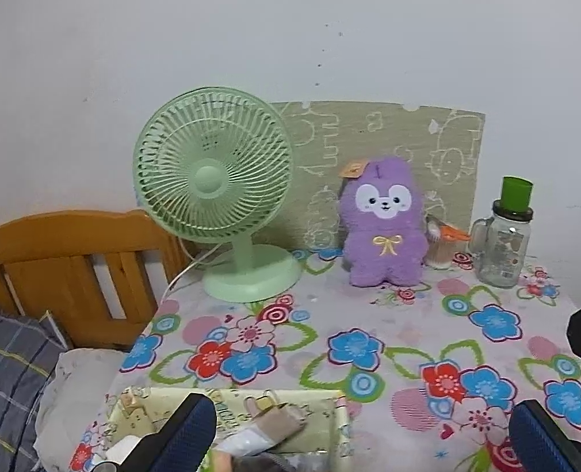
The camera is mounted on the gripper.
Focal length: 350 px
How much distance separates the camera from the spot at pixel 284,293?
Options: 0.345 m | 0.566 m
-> 0.566 m
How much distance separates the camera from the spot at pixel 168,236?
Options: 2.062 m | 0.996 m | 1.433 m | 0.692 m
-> 0.692 m
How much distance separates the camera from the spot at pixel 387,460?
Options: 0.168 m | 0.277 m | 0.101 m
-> 0.277 m
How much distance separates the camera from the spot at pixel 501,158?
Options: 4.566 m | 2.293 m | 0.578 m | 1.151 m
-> 0.578 m
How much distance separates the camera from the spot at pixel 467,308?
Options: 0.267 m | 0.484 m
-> 0.484 m
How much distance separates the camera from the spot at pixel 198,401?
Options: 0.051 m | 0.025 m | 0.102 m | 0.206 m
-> 0.102 m
